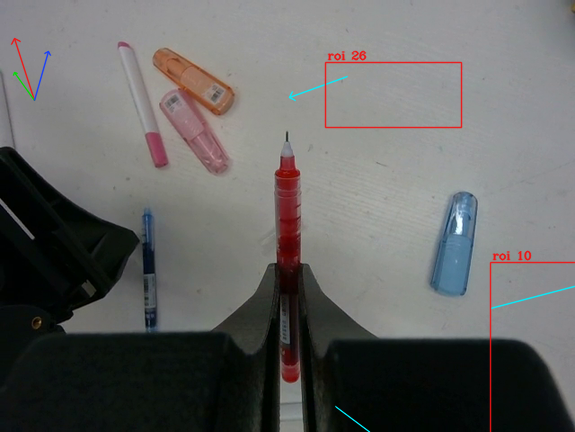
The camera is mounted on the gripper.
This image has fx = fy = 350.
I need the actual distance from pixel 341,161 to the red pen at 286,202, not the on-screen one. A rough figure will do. 0.20 m
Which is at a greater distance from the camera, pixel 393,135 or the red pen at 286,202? pixel 393,135
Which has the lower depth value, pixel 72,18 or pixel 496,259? pixel 496,259
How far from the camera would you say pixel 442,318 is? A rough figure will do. 0.29 m
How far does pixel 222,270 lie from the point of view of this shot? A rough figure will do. 0.31 m
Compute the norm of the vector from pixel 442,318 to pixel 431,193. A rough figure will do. 0.11 m
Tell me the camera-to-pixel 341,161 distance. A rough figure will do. 0.31 m
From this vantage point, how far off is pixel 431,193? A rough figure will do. 0.30 m
